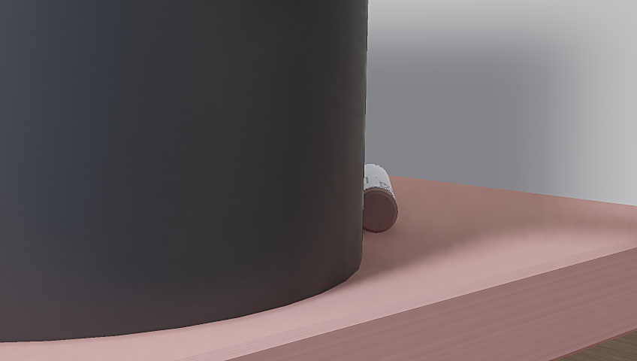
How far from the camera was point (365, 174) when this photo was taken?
0.39m

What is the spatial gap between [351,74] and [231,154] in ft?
0.16

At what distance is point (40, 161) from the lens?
0.734 feet

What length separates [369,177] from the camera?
0.38 metres

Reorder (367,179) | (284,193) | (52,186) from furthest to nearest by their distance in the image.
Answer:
(367,179)
(284,193)
(52,186)

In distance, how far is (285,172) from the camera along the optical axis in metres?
0.25

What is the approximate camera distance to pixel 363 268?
0.976ft

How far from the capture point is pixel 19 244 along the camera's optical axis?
226 millimetres

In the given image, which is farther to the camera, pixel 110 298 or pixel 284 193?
pixel 284 193

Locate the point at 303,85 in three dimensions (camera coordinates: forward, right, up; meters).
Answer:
(0.254, -0.003, 0.022)

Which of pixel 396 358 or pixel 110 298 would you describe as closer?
pixel 110 298

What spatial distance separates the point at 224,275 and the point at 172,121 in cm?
3.7

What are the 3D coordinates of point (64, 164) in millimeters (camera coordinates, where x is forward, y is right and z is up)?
(225, -52, 3)

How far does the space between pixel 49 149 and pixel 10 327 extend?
0.127ft

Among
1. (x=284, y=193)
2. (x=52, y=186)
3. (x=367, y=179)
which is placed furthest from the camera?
(x=367, y=179)

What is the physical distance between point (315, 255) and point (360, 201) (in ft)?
0.11

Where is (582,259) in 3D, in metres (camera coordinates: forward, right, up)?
(0.314, 0.076, -0.023)

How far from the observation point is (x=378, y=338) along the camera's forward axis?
25.5 centimetres

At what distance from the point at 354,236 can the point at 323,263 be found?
2.2cm

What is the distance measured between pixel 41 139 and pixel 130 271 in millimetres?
34

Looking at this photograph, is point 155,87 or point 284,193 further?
point 284,193

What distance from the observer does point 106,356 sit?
22.1cm

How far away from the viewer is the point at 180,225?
23.6 cm
